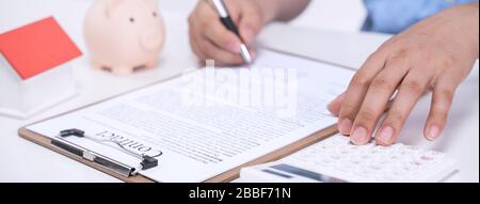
what depth is the contract document at
Give it in millimetres. around 907 mm
Would point (x=227, y=76) be farther from the viewpoint than the white calculator at (x=353, y=165)? Reply YES or NO. YES
Now determine: point (x=468, y=46) or point (x=120, y=167), which is farther from the camera? point (x=468, y=46)
